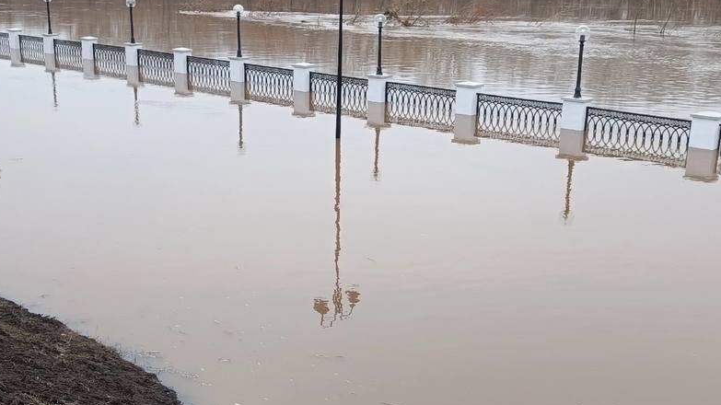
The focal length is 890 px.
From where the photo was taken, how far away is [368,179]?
13840 millimetres

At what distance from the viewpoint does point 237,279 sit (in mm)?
9483

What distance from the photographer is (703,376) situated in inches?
304

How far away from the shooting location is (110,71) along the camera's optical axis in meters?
25.3

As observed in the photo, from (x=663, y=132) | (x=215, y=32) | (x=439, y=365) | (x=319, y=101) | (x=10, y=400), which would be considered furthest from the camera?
(x=215, y=32)

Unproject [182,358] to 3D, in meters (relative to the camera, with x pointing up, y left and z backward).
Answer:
(-1.38, 1.57, -7.70)

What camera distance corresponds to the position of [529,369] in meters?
7.73

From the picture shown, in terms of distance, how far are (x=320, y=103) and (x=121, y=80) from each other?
21.1ft

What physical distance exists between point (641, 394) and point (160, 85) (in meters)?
18.1

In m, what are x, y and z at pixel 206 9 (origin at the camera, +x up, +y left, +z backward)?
(12.31, 9.84, -56.40)

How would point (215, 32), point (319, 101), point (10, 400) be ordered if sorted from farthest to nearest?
1. point (215, 32)
2. point (319, 101)
3. point (10, 400)

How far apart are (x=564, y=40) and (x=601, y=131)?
23.0 meters

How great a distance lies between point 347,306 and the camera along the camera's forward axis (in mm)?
8930

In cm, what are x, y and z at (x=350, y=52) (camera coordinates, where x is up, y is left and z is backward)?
(561, 41, -3352)

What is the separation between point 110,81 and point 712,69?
63.0 ft

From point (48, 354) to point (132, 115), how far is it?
12074 millimetres

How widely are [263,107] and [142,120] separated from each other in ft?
9.98

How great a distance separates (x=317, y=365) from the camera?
768 centimetres

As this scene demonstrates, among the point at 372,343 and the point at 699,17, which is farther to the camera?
the point at 699,17

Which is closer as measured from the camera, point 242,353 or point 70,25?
point 242,353

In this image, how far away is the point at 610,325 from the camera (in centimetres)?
866

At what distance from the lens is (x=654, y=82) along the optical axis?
87.3 feet

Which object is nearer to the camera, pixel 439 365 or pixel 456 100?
pixel 439 365
